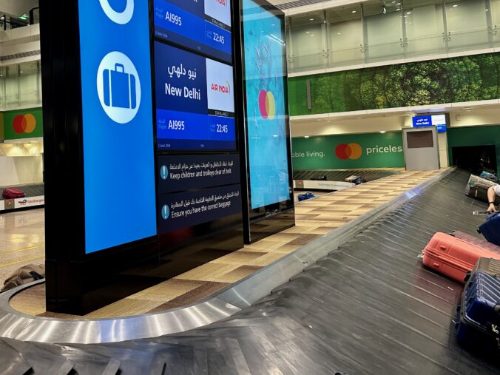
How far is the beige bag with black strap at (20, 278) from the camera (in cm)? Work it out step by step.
Opposite edges: (3, 282), (44, 269)
True size: about 33.3 cm
Size in pixels = sqrt((44 - 3)^2 + (282 - 269)^2) = 43 px
Focal length: about 490 px
Depth = focal length * true size / size in pixels = 490 * 33.3 / 43 = 379.5 cm
